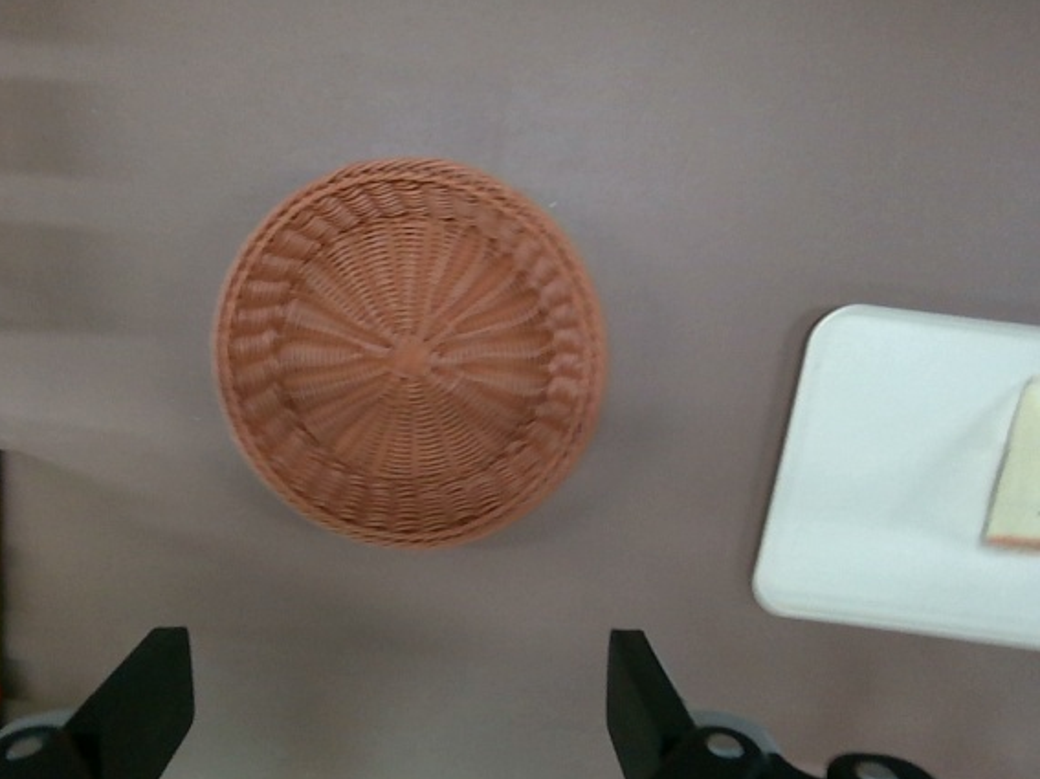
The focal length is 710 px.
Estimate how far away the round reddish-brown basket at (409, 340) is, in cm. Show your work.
Physical size: about 28.7 cm
Opposite edges: (409, 160), (409, 547)
Size in the image = 547 - 160 = 387 px
Depth = focal length * physical size / size in the image = 710 * 28.7 / 387 = 52.7 cm
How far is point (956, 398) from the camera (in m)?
0.568
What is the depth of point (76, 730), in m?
0.114
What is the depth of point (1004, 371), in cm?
56.2
